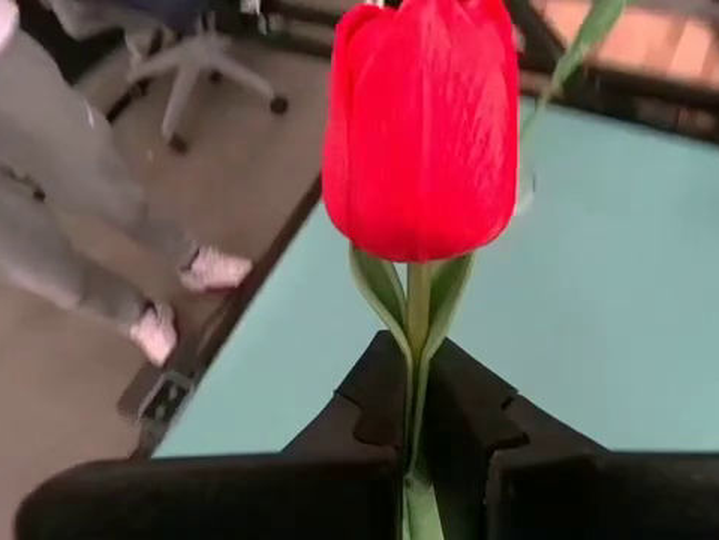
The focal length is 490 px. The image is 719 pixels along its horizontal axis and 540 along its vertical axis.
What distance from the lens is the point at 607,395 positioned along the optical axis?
1.217ft

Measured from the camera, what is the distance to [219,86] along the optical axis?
196.8 cm

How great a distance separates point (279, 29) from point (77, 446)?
123.4 cm

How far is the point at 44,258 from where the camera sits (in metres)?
0.92

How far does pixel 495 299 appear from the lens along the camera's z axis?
426 mm

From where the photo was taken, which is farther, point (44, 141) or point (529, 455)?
point (44, 141)

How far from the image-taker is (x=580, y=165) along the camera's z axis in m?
0.47

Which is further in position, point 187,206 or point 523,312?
point 187,206

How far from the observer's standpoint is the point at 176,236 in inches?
47.43

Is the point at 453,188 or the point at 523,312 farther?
the point at 523,312

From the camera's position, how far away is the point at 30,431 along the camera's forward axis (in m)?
1.38

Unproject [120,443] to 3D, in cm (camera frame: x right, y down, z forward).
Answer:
(-63.6, 46.2, 130.8)

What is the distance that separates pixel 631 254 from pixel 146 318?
3.796 ft

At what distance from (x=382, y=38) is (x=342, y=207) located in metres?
0.03

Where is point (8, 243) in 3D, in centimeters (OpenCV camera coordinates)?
(-60.4, -4.5, 84.9)

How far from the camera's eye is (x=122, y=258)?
5.097ft

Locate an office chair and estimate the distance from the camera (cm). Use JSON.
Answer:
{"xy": [195, 60], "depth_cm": 184.6}

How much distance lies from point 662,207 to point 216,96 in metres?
1.84
